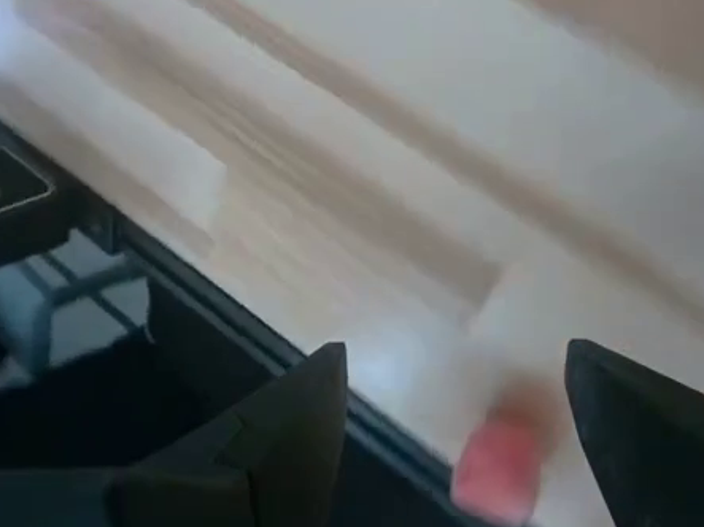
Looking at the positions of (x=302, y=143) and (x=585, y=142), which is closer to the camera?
(x=585, y=142)

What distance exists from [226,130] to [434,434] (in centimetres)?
13.0

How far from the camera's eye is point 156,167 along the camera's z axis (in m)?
0.209

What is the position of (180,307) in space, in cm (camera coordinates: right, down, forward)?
(-7.7, 2.0, 24.5)

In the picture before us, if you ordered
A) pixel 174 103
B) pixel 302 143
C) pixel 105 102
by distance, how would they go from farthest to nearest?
pixel 105 102, pixel 174 103, pixel 302 143

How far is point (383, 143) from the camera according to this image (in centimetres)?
14.9

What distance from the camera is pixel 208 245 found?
212 mm

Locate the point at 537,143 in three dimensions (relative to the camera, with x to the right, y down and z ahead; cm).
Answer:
(4.6, -3.0, 12.5)

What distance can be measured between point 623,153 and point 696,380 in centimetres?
6.4

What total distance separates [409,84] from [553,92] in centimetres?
3.8

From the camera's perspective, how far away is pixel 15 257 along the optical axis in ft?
0.753

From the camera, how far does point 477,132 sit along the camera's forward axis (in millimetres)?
132

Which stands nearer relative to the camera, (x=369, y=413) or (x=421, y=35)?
(x=421, y=35)

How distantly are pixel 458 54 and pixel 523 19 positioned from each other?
0.058 ft

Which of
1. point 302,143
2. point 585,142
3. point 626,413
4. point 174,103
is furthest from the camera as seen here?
point 174,103

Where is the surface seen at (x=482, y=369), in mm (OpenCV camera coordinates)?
(42, 34, 163)

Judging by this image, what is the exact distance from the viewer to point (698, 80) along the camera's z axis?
10.1cm

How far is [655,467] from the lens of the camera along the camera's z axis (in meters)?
0.069

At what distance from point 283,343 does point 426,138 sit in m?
0.109

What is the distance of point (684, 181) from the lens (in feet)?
0.360

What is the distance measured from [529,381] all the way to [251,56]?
131 mm

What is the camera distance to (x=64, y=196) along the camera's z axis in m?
0.234
